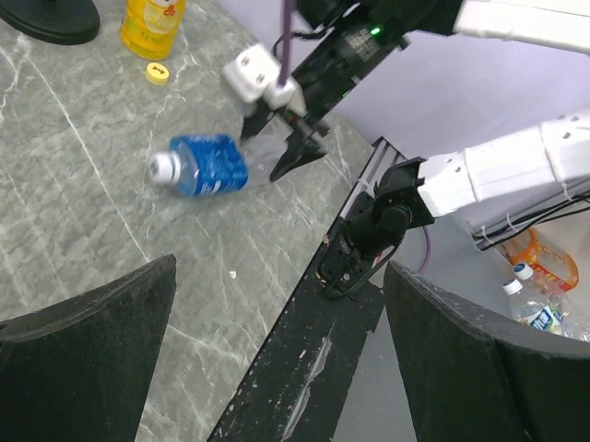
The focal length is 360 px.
<question>Taking the gripper as zero, is the small yellow cap @ 157,73's sideways error toward the camera's left or right? Return JSON.</question>
<answer>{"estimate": "left"}</answer>
<question>Suppose a sheet of paper hides the photo's right half. Would most of the yellow juice bottle @ 152,20 be hidden? Return JSON.</question>
<answer>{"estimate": "no"}</answer>
<question>If you cut the photo in half but wanted to keep the small yellow cap @ 157,73, which half would you throw away, right or left? Return JSON.</question>
<answer>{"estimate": "right"}</answer>
<question>Sweeping your eyes across from the right edge, would the yellow juice bottle @ 152,20 be seen after or before the midpoint? Return JSON.</question>
<answer>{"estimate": "after"}</answer>
